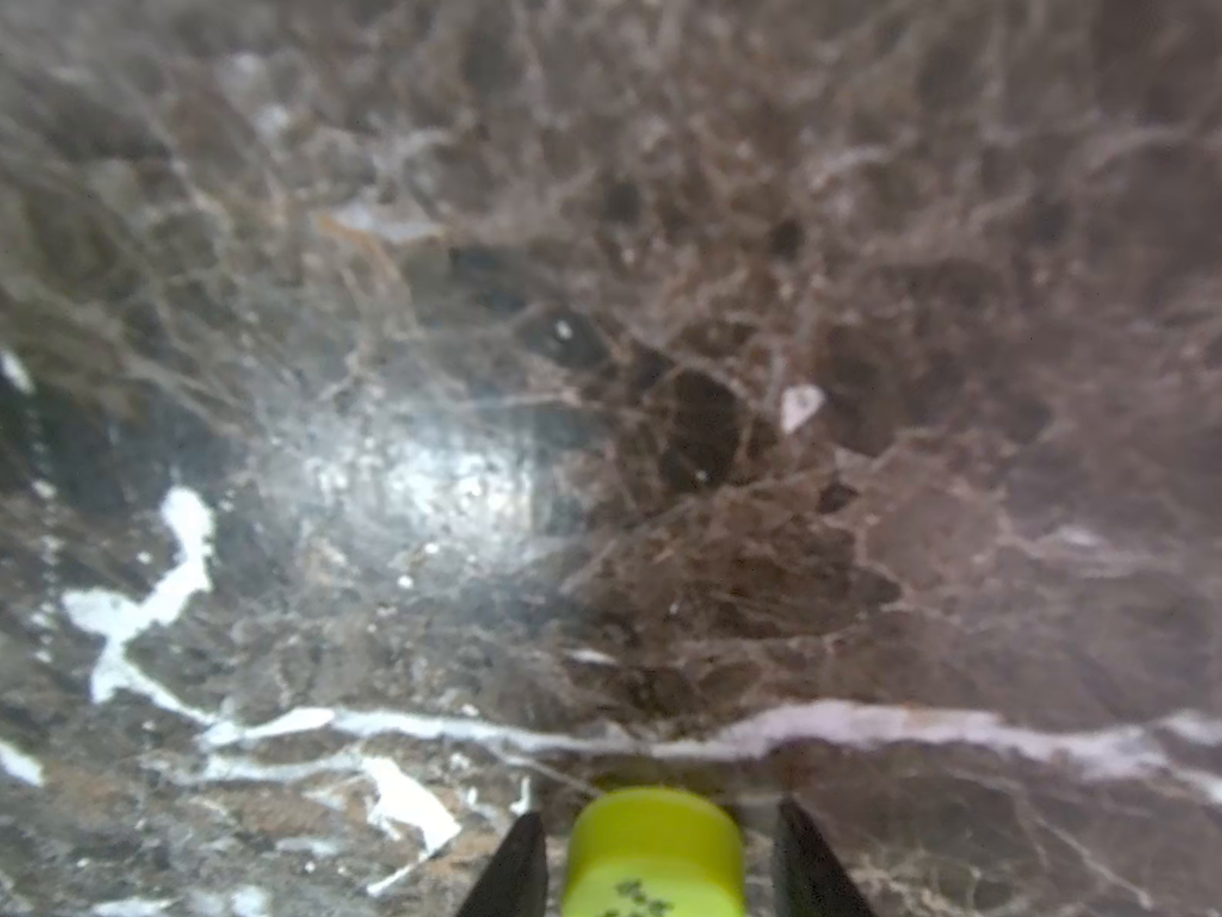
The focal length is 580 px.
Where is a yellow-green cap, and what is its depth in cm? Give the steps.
Position in the image: (654, 866)
Opposite edges: (568, 869), (743, 890)
Size in pixels = √((743 - 568)² + (890 - 869)²) = 176 px
True size ≈ 2.7 cm
Depth = focal length · true size / size in pixels = 580 · 2.7 / 176 = 8.9 cm
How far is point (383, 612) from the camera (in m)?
0.081
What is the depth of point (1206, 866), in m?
0.093
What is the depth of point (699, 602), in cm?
7.6
